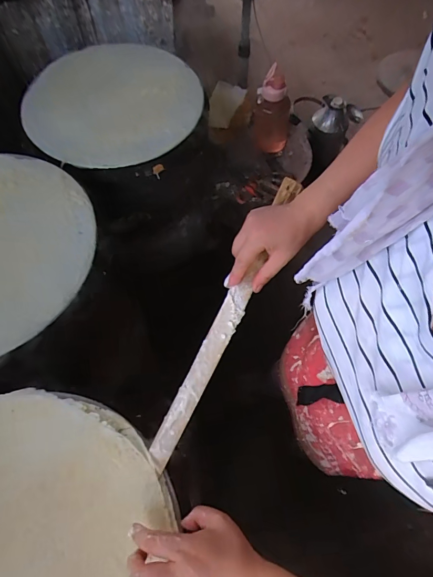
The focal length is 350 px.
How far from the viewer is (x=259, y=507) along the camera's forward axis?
3.122ft

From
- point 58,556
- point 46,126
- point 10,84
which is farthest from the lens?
point 10,84

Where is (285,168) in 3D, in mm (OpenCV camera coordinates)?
(225, -393, 1138)

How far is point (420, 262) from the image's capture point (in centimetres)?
22.7

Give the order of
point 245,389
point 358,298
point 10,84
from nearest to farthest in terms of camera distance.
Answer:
point 358,298 < point 10,84 < point 245,389

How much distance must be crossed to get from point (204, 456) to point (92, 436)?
26.52 inches

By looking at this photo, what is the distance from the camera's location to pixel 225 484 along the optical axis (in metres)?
0.977

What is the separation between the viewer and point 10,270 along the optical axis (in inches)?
20.39

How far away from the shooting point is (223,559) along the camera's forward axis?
1.085 feet

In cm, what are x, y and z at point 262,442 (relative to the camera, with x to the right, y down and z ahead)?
(14.4, 48.0, 108.1)

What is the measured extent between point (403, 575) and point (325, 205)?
0.946 meters

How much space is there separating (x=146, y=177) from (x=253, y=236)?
34.0cm

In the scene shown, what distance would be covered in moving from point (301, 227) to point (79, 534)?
1.425 feet

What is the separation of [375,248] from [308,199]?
0.657 ft

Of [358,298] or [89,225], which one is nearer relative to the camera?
[358,298]

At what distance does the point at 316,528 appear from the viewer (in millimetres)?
926

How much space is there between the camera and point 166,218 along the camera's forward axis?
862 mm

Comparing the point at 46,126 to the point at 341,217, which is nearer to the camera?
the point at 341,217

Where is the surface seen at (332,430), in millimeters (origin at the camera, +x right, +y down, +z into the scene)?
(158, 192, 470)

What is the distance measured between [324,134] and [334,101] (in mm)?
118

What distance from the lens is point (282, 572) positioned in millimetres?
325

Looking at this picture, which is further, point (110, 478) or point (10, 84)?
point (10, 84)

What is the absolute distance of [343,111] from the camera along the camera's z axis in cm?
134.2
